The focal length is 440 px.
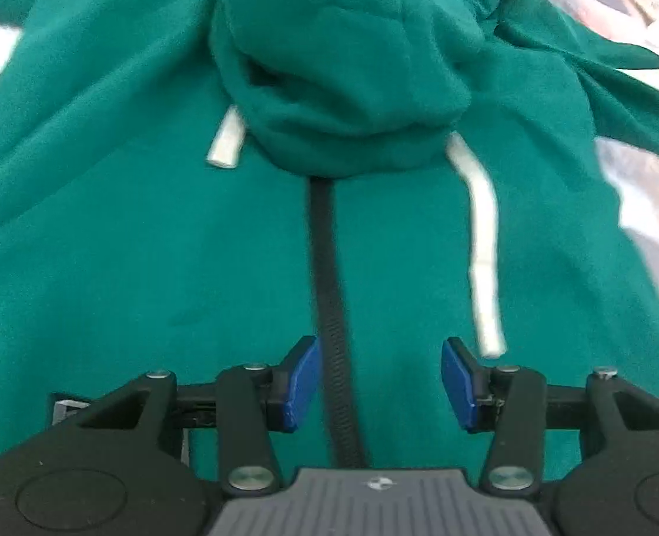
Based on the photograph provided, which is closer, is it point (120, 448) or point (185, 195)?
point (120, 448)

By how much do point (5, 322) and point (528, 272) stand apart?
0.283m

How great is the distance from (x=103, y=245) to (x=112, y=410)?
0.137 meters

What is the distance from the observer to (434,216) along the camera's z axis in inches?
10.38

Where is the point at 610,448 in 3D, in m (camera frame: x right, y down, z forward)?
(0.047, 0.032, 0.061)

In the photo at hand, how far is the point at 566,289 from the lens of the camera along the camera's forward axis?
251mm

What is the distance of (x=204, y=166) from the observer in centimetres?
24.7

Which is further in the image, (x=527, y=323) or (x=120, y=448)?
(x=527, y=323)

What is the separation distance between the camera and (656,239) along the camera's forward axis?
395 mm

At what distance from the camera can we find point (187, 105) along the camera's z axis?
266 mm

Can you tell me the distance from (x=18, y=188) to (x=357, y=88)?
19.0 cm

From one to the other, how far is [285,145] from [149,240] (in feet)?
0.312

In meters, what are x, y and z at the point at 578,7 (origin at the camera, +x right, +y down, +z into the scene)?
(0.413, -0.445, 0.586)

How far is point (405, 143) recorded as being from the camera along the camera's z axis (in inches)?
10.51

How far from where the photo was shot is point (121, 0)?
268 millimetres

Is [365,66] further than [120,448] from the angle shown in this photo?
Yes

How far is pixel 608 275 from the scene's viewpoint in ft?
0.848
